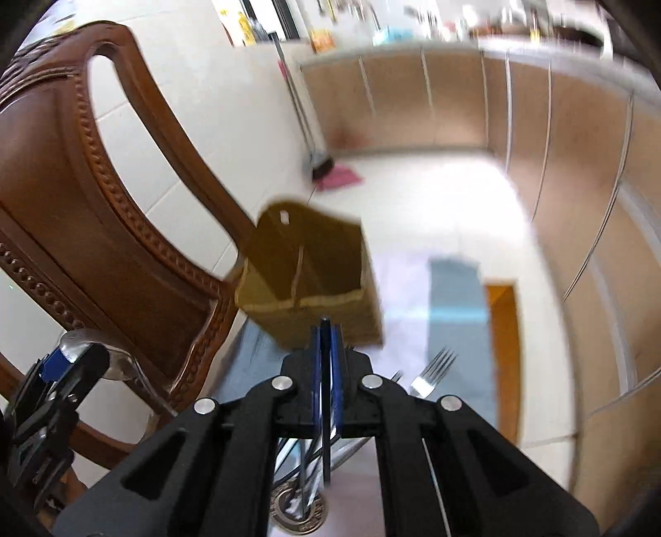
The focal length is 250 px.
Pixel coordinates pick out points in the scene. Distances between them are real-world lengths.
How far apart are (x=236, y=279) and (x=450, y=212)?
1032mm

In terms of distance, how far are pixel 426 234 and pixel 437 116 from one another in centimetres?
87.9

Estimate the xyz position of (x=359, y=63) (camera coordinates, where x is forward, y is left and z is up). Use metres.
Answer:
(1.132, -0.191, 1.207)

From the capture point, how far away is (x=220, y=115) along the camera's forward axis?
71.8cm

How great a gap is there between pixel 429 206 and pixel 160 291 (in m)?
1.15

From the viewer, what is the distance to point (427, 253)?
39.1 centimetres

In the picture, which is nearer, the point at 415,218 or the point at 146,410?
the point at 146,410

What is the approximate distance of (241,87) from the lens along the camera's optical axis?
2.574 feet

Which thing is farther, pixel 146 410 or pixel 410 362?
pixel 146 410

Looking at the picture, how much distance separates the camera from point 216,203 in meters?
0.32

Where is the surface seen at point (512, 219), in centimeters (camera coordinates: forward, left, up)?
(91.3, -83.4, 22.4)

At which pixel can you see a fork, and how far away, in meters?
(434, 370), 0.263 meters

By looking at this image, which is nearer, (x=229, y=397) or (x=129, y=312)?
(x=129, y=312)

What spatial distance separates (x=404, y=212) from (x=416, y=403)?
1160mm

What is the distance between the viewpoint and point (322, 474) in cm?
21.5

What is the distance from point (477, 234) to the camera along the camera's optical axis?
3.038ft

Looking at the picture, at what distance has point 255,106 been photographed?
0.88 metres

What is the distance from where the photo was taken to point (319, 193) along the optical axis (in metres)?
1.46
